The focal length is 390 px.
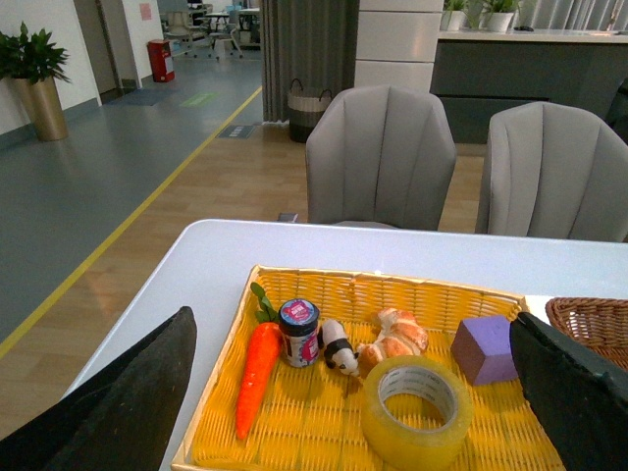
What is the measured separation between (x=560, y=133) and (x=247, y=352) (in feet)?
3.125

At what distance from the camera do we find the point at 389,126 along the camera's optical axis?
3.413ft

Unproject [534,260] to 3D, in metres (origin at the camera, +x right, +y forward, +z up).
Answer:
(0.419, 0.738, -0.037)

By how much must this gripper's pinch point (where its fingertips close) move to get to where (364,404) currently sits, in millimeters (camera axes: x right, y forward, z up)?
(45, 311, -152)

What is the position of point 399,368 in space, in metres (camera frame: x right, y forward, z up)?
(0.098, 0.441, -0.144)

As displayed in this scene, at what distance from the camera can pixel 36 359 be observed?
4.669ft

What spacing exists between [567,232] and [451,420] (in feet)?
2.897

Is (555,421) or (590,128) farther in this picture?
(590,128)

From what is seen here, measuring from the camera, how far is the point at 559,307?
0.521 metres

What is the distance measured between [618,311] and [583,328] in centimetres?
5.0

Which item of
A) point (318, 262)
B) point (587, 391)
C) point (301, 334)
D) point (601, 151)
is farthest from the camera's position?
point (601, 151)

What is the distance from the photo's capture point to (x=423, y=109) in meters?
1.002

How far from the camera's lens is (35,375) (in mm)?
1366

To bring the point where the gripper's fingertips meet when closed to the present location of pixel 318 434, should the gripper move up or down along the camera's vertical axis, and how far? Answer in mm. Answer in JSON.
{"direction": "down", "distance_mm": 189}

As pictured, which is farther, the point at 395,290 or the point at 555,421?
the point at 395,290

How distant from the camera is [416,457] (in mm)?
372

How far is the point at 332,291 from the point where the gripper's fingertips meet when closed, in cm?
46.7

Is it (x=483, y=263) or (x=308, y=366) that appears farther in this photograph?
(x=483, y=263)

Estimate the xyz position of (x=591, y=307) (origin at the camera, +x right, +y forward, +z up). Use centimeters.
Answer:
(37.5, 52.4, -9.0)

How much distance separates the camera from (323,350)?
521mm

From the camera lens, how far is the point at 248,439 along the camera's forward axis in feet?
1.367

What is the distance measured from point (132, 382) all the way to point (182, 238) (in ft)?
2.481

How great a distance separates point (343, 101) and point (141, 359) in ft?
3.395

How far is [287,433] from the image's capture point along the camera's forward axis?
1.395 feet

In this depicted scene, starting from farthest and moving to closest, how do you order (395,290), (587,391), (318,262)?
(318,262) > (395,290) > (587,391)

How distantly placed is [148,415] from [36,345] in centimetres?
176.9

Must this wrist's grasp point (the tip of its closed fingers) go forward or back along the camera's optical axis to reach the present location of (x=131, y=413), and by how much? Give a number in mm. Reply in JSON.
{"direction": "back", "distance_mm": 30}
